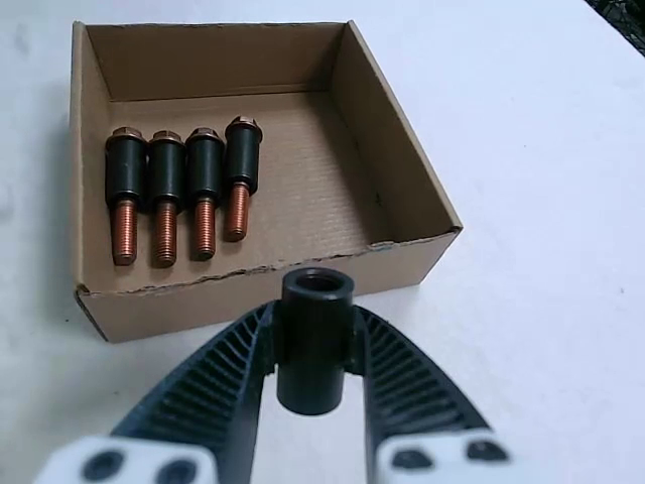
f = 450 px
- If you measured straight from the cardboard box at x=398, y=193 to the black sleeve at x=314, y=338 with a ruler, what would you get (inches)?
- ~5.1 in
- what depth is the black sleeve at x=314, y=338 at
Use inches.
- ~4.8 in
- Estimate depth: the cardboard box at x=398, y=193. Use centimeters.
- ~23.6 cm
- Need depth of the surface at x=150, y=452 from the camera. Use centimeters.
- ~7.5 cm
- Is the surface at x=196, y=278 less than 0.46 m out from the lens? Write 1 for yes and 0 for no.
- 1
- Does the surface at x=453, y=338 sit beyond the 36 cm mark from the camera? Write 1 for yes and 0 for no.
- 0
